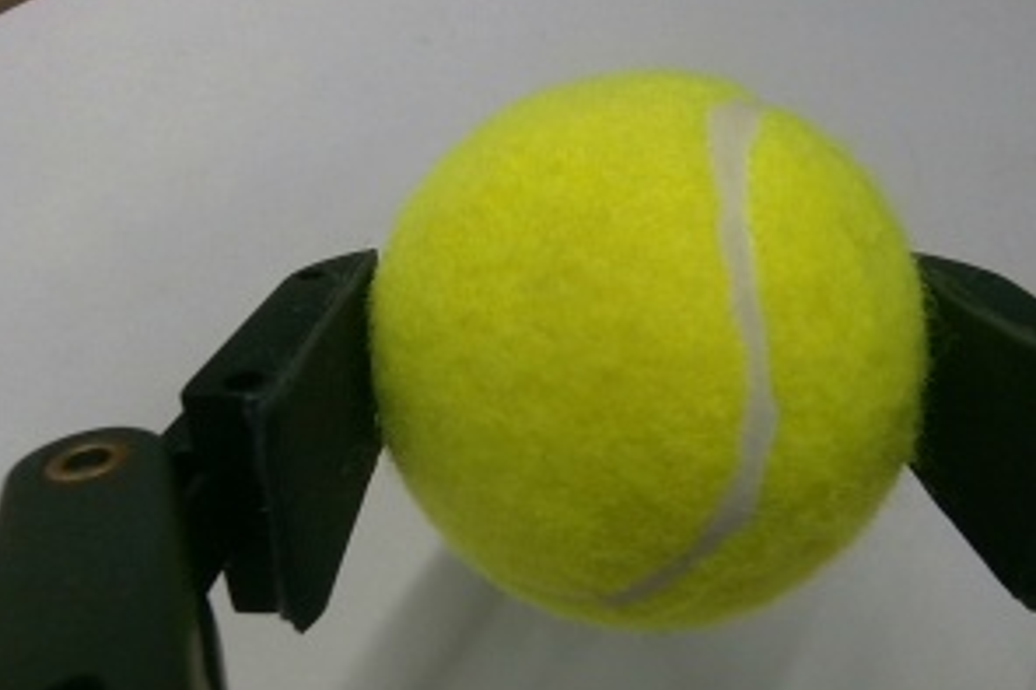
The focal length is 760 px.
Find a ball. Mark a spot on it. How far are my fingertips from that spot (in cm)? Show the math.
Where the fingertips would meet: at (621, 338), depth ≈ 10.8 cm
Ball: at (645, 345), depth ≈ 6.8 cm
Forward = object depth - fingertip depth = 6.8 - 10.8 = -4.0 cm
Right of the fingertips ≈ 0.0 cm
Down from the fingertips ≈ 0.2 cm
Total distance = √(forward² + right² + down²) = √((-4.0)² + 0.0² + 0.2²) = 4.0 cm
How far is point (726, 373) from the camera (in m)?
0.068
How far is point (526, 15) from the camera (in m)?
0.234
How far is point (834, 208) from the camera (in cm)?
7.2
